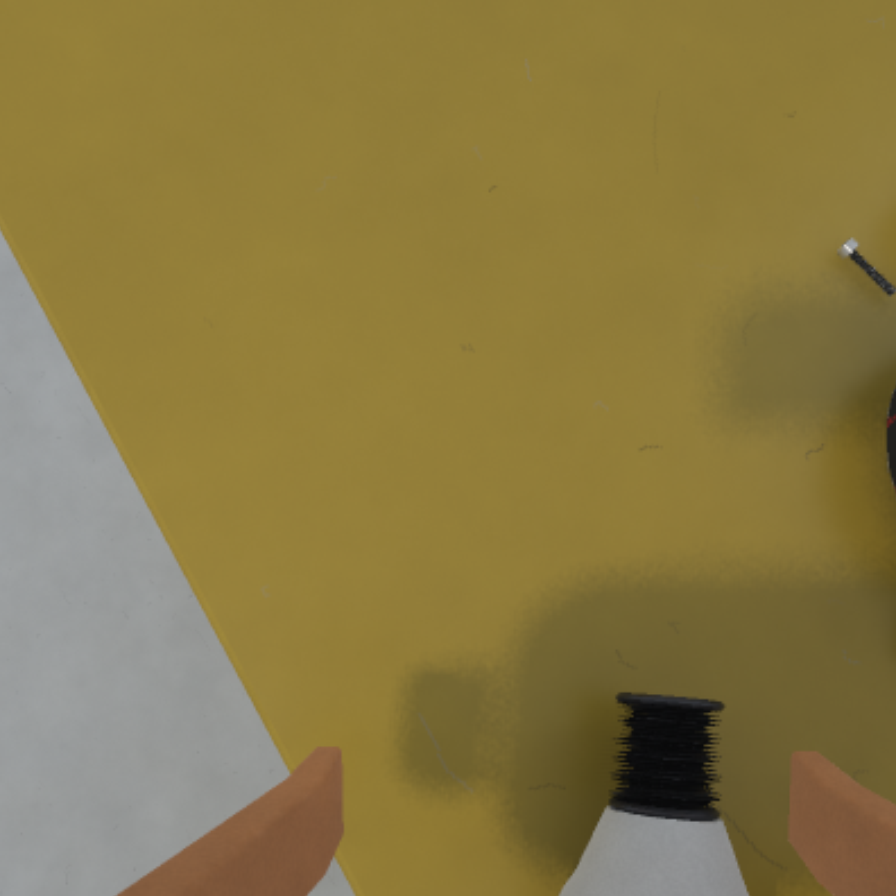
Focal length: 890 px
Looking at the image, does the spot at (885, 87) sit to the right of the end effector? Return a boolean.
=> True
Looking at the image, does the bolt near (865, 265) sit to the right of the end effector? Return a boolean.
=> True
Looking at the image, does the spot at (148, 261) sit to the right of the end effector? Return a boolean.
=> False
